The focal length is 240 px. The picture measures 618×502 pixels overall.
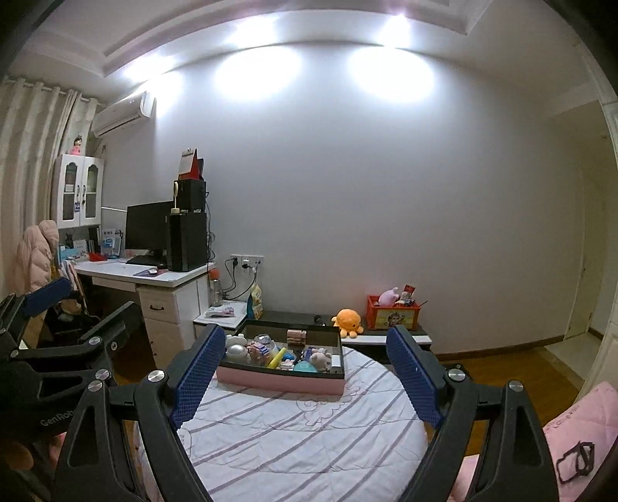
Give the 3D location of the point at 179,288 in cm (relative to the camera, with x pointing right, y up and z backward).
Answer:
(-69.7, -13.0, -119.2)

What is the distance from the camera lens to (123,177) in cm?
162.9

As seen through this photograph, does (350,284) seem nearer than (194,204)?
No

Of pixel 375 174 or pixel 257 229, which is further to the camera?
pixel 257 229

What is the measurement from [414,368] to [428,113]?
74.03 inches

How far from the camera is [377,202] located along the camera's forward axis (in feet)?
4.822

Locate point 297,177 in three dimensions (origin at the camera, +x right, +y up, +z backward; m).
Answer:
(-0.045, 0.576, -1.491)

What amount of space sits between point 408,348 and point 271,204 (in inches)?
60.23

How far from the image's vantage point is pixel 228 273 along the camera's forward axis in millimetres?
1637

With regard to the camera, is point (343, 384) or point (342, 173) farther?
point (342, 173)

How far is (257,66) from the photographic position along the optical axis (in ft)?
4.433

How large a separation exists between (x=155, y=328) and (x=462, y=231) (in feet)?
7.023

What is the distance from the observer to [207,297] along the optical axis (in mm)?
1514

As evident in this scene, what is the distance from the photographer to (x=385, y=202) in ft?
4.808

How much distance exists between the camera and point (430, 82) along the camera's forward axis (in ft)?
4.059

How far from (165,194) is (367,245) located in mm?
1582

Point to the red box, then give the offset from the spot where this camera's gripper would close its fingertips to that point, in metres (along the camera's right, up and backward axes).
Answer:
[393,314], offset (0.542, -0.264, -1.238)

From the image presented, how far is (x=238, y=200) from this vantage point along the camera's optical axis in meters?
1.554
